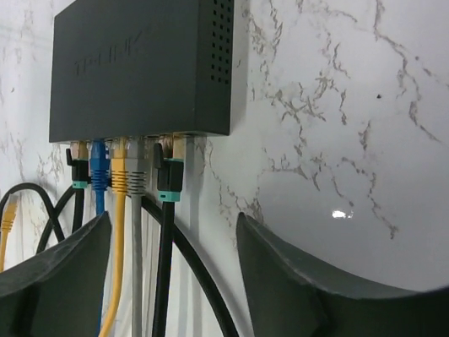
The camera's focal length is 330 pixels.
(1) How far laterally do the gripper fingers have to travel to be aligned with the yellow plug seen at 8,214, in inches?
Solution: 7 inches to the left
